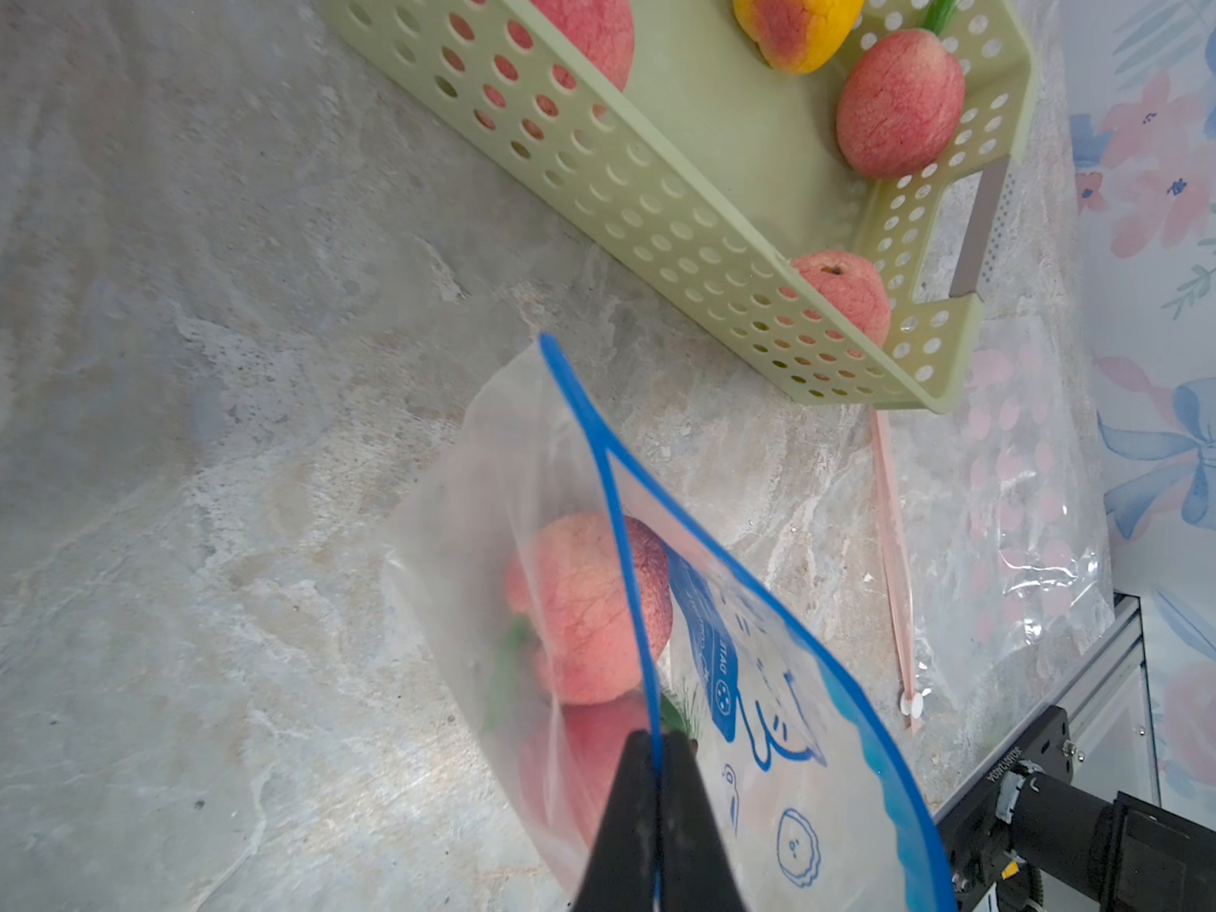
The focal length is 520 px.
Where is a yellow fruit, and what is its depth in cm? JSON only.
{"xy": [796, 20], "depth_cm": 25.2}
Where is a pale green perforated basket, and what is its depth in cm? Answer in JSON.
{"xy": [672, 207], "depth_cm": 18.6}
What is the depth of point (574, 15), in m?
0.17
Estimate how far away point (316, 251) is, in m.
0.18
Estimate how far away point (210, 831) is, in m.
0.17
